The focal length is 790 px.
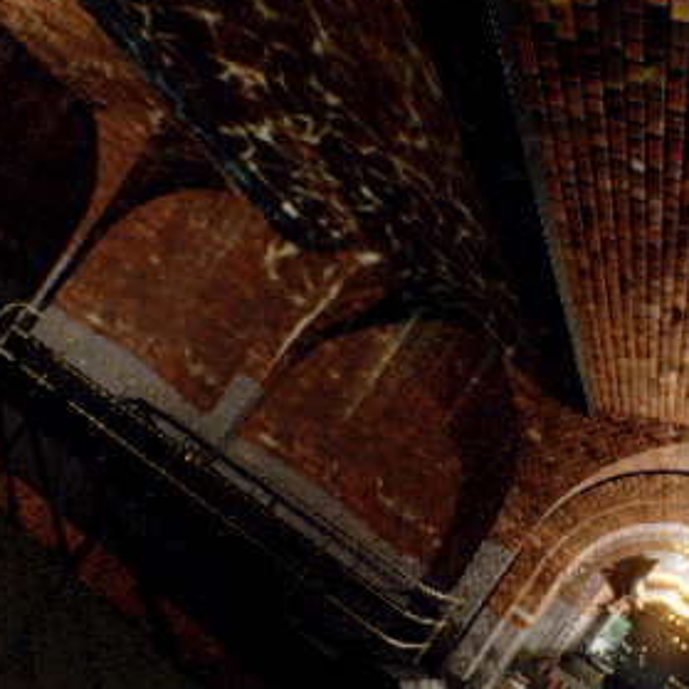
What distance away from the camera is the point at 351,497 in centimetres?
1211

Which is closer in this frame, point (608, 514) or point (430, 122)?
point (430, 122)

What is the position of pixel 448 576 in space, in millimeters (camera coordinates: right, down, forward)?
(1529, 3404, 11083)

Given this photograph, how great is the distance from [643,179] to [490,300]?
190 inches

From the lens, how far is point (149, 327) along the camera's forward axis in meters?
14.7

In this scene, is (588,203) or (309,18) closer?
(588,203)

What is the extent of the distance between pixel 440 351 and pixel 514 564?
3.57m

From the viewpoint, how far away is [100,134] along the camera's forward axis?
15.2 m

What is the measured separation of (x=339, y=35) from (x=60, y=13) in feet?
21.5

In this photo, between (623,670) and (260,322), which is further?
(623,670)

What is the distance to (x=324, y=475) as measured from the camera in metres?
12.4

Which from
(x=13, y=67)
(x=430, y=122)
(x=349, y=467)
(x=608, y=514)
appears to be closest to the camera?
(x=430, y=122)

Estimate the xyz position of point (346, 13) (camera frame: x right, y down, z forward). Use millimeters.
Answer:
(86, -2276, 6240)

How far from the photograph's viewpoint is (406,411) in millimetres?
12318

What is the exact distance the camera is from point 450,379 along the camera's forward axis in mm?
12248

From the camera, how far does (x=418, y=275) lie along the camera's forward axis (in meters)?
11.5

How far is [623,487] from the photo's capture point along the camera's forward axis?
10515mm

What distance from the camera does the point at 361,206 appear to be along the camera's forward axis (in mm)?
10330

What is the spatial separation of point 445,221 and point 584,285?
7.03ft

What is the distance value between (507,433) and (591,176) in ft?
22.3

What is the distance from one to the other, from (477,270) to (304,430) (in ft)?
15.8

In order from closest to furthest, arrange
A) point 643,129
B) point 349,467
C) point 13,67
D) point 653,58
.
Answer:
point 653,58 → point 643,129 → point 349,467 → point 13,67

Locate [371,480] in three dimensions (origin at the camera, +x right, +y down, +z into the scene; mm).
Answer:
(457, 2130, 12098)
